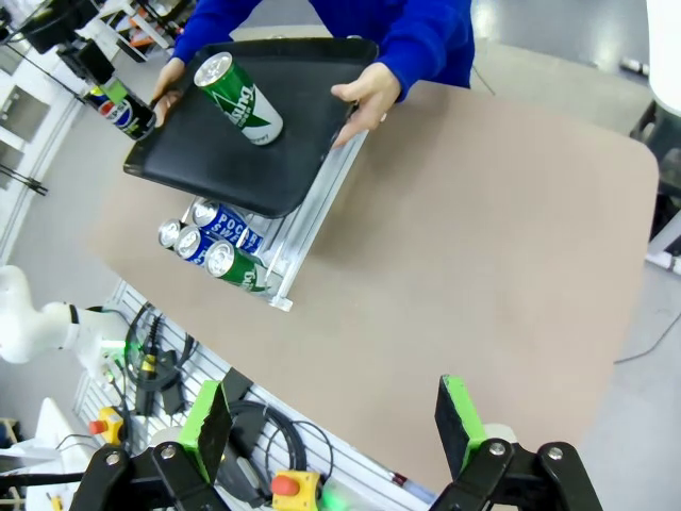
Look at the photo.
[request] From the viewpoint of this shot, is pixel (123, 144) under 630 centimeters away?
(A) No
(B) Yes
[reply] B
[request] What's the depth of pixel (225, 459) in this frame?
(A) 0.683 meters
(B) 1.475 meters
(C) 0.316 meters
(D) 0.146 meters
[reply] A
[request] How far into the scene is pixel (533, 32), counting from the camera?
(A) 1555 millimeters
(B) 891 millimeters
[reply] A
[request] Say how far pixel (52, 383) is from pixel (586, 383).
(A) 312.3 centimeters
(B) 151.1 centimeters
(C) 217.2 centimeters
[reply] A
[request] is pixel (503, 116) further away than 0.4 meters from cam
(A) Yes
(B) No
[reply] A
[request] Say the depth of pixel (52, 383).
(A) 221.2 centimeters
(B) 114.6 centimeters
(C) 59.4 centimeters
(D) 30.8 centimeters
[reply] A
